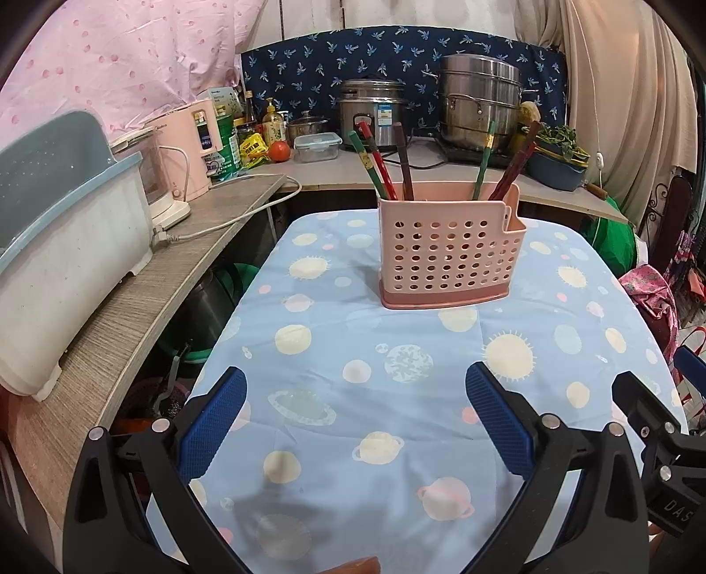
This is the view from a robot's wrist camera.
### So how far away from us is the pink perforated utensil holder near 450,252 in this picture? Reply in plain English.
In this image, the depth of the pink perforated utensil holder near 450,252 is roughly 11.3 inches.

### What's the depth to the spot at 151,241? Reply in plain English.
Along the camera's viewing axis, the spot at 151,241 is 14.4 inches out.

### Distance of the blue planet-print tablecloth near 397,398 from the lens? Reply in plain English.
The distance between the lens and the blue planet-print tablecloth near 397,398 is 9.8 inches.

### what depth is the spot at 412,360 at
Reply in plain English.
From the look of it, the spot at 412,360 is 11.0 inches from the camera.

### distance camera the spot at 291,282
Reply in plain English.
From where the picture was taken, the spot at 291,282 is about 15.7 inches away.

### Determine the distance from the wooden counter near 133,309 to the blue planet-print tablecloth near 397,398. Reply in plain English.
The distance of the wooden counter near 133,309 from the blue planet-print tablecloth near 397,398 is about 13.7 inches.

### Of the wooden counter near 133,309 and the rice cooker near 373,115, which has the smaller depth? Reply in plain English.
Between the wooden counter near 133,309 and the rice cooker near 373,115, the lens is nearest to the wooden counter.

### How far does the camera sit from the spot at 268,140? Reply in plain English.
Looking through the camera, the spot at 268,140 is about 35.1 inches away.

